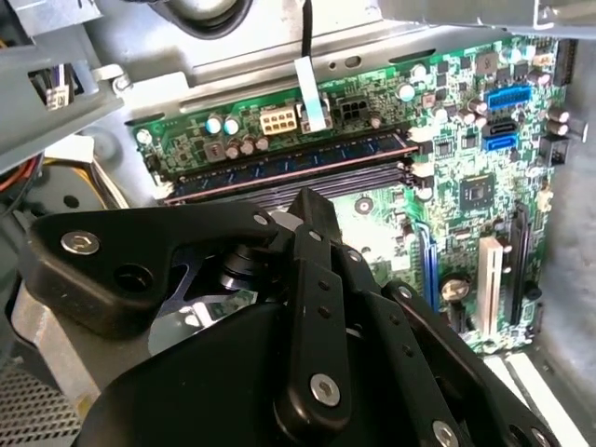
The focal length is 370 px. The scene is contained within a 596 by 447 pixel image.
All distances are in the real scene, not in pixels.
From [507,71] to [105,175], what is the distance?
24.4 centimetres

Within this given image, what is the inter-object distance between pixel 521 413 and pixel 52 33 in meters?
0.220

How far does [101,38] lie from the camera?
0.199m

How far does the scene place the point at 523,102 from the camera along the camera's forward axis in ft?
0.676

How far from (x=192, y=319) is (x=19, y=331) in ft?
0.610

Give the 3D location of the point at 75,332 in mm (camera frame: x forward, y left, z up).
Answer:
(64, 39, -19)

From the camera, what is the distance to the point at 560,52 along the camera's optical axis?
0.191m

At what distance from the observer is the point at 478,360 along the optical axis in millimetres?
98

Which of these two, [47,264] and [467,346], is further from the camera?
[467,346]

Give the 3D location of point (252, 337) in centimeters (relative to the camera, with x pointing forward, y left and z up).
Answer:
(7.5, 0.9, -2.4)

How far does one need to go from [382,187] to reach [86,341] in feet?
0.618

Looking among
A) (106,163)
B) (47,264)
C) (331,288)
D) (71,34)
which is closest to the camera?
(47,264)

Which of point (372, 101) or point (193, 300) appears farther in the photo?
point (372, 101)

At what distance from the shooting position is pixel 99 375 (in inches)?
2.34

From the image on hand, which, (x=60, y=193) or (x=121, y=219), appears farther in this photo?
(x=60, y=193)

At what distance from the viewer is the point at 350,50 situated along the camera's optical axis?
202 millimetres

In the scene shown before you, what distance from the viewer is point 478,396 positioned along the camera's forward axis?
86mm

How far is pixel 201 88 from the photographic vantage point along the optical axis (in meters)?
0.209

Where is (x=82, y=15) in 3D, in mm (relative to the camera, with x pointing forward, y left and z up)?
(145, 85, 82)

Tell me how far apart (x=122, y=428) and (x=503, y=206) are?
25.0 cm

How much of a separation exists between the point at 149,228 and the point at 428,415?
68mm

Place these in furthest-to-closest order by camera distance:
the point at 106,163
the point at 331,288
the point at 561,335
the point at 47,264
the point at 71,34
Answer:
1. the point at 561,335
2. the point at 106,163
3. the point at 71,34
4. the point at 331,288
5. the point at 47,264

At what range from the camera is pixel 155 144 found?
21.6cm
